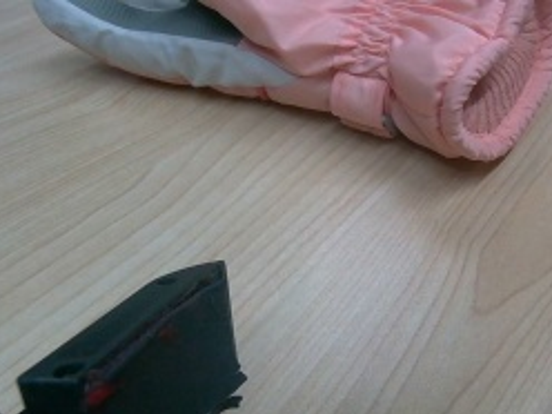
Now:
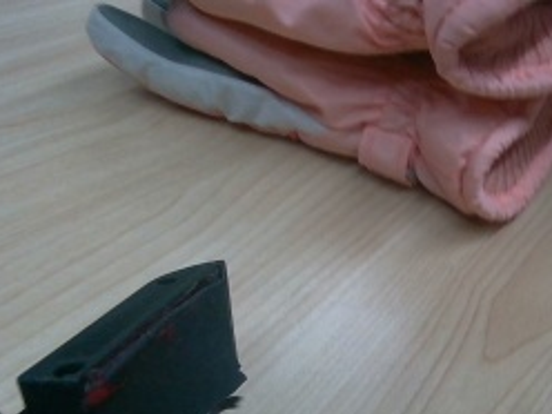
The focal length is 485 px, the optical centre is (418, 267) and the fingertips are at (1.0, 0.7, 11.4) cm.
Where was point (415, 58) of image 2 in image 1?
out of view
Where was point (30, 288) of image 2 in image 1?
out of view
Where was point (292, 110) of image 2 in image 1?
[257, 61]
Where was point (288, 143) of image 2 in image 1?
[259, 106]
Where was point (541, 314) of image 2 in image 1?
[534, 261]
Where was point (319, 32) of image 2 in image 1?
out of view
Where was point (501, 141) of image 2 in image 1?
[479, 67]
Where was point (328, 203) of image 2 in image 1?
[304, 165]
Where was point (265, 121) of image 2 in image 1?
[231, 80]
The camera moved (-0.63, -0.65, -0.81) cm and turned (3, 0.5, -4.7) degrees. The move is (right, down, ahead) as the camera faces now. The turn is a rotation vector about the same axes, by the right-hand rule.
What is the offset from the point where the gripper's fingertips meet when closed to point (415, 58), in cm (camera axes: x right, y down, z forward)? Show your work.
In image 1: out of view, so can't triangulate
Depth by eye ≈ 19.2 cm
Right of the camera = (x - centre x) · depth / focal length = (415 - 418) · 19.2 / 485 = -0.1 cm
Down from the camera = (y - centre y) · depth / focal length = (58 - 267) · 19.2 / 485 = -8.3 cm
From the fingertips = (right, down, depth) - fingertips = (-0.1, -8.3, 19.2) - (1.0, 0.7, 11.4) = (-1.1, -9.0, 7.8) cm
If I closed now, would that point be between the fingertips? no
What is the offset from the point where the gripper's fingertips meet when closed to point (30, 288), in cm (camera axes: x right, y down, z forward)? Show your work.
In image 1: out of view, so can't triangulate
Depth by eye ≈ 15.0 cm
Right of the camera ≈ -12.2 cm
Down from the camera ≈ 0.6 cm
From the fingertips = (right, down, depth) - fingertips = (-12.2, 0.6, 15.0) - (1.0, 0.7, 11.4) = (-13.2, -0.1, 3.6) cm
If I closed now, would that point be between the fingertips? no
